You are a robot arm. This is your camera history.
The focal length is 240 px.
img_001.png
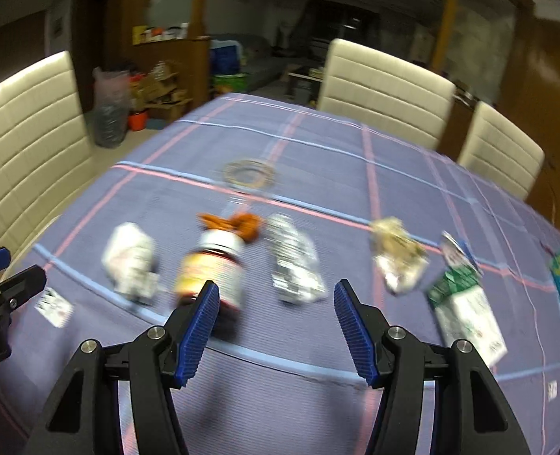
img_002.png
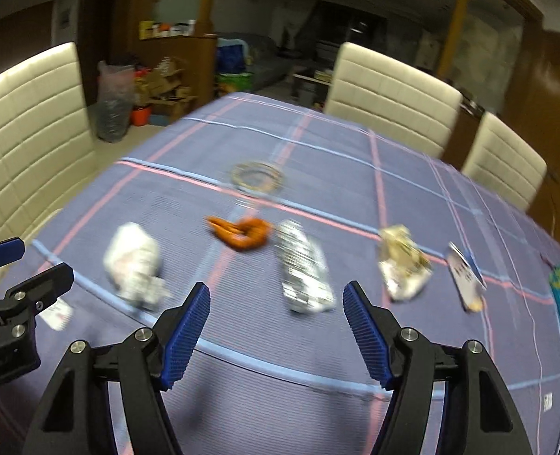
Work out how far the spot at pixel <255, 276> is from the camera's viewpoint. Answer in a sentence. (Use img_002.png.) The depth is 19.7 cm.
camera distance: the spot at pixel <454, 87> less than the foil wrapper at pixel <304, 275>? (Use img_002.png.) no
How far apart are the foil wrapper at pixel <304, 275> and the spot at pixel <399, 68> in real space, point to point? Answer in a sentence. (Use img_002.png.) My estimate is 67.7 cm.
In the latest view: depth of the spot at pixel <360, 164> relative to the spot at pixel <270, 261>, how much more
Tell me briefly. Approximately 16.4 cm.
